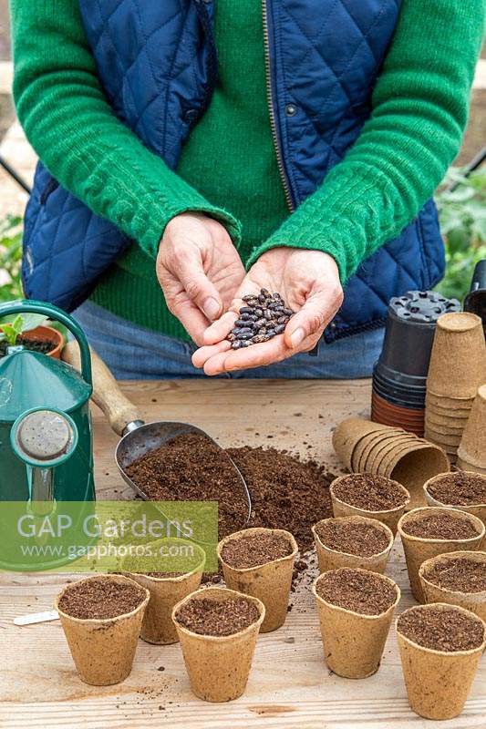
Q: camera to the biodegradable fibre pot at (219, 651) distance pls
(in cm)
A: 105.1 cm
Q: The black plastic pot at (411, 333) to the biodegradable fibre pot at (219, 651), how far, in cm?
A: 40.7 cm
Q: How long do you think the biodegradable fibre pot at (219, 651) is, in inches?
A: 3.4 in
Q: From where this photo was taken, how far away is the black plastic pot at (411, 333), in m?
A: 1.321 m
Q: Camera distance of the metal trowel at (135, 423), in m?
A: 1.317 m
